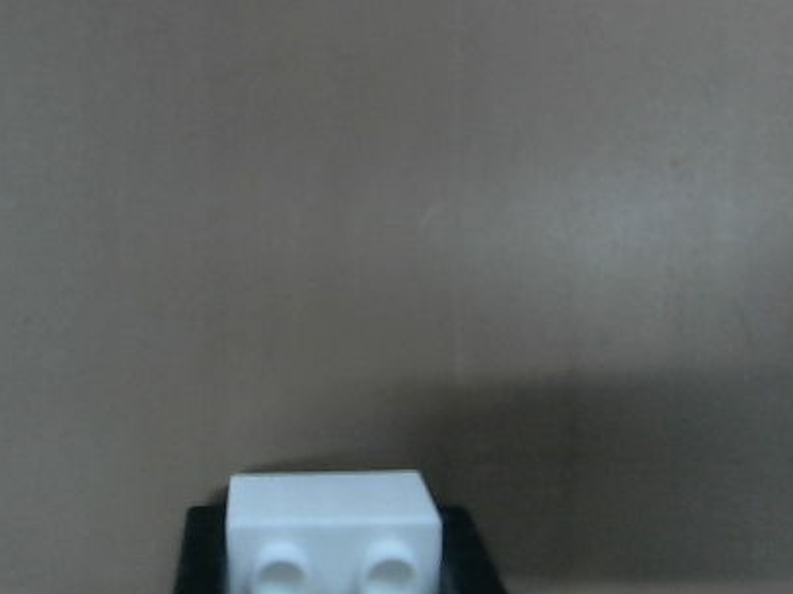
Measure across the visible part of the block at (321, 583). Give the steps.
Actual span ≈ 3.0 cm
Edges: (228, 583), (437, 583)
Apparent span = 437 - 228 = 209 px
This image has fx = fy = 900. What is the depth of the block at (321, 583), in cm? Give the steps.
Depth = focal length × actual span / apparent span = 900 × 3.0 / 209 = 12.9 cm
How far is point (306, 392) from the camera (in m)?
0.166
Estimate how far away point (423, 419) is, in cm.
16.7
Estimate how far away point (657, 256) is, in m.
0.164
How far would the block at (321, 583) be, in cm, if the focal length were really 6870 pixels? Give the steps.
Depth = focal length × actual span / apparent span = 6870 × 3.0 / 209 = 98.6 cm
